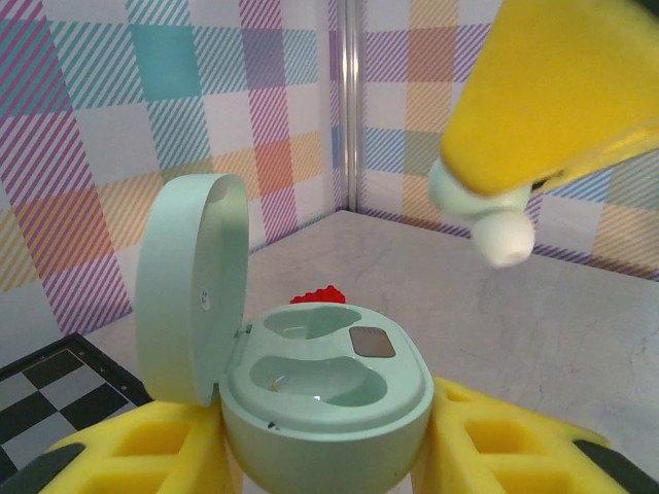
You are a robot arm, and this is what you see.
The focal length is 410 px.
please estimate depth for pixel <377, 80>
About 31.2 inches from the camera.
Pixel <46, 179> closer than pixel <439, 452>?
no
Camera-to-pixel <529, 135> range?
It's about 2.7 inches away.
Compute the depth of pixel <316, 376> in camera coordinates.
Depth: 3.0 inches.
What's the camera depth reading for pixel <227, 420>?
The camera is 2.6 inches from pixel <227, 420>.
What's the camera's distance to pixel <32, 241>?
Approximately 17.6 inches.
